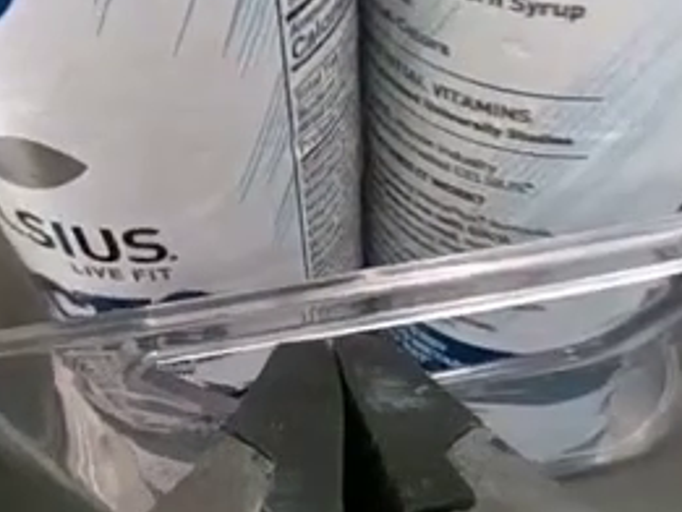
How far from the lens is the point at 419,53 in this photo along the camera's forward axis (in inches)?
4.51

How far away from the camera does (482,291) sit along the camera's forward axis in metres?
0.125

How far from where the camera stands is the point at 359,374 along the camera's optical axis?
0.090 m

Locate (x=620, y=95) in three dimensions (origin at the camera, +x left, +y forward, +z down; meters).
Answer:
(-0.035, 0.113, -0.021)

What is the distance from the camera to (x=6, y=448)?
0.672 ft

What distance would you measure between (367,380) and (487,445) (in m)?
0.017

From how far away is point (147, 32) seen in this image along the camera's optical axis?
0.093 meters

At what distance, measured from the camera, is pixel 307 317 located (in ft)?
0.397

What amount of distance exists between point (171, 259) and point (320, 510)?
0.219 feet

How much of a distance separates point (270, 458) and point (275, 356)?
2.5 cm

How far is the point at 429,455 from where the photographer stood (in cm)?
7.3

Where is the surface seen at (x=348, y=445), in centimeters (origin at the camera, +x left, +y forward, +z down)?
(0.0, 8.5, 1.9)

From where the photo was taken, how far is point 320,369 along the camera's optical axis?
0.090 meters

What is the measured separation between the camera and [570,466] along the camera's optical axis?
0.198m

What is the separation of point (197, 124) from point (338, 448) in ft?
0.159

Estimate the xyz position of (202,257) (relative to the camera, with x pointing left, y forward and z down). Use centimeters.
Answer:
(2.1, 12.3, 0.0)
